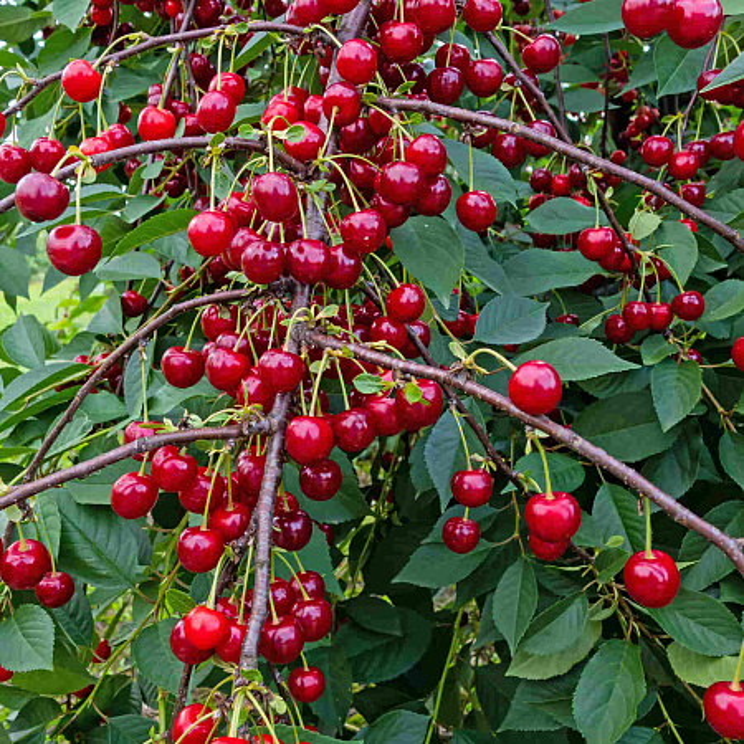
Input: Where along the depth axis is the green leaf located at (577, 359), counting from the camera, in inches? Roughly is fine.
Output: around 17 inches
Input: For the cherry located at (652, 577), is its width over 2 inches?
Output: no
